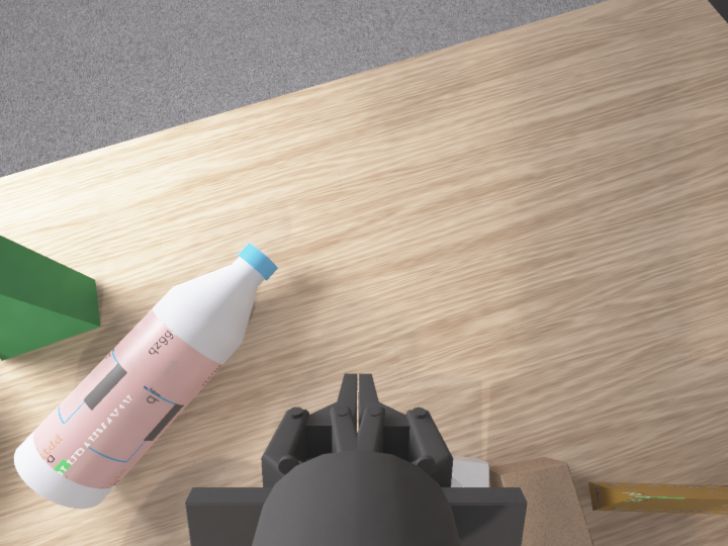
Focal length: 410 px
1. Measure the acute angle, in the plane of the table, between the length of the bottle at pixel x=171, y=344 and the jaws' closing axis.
51 deg
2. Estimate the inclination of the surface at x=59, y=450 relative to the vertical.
82 deg
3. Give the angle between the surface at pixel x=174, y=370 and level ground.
42 deg
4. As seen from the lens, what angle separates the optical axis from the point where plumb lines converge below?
20 deg
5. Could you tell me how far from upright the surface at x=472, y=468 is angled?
89 deg
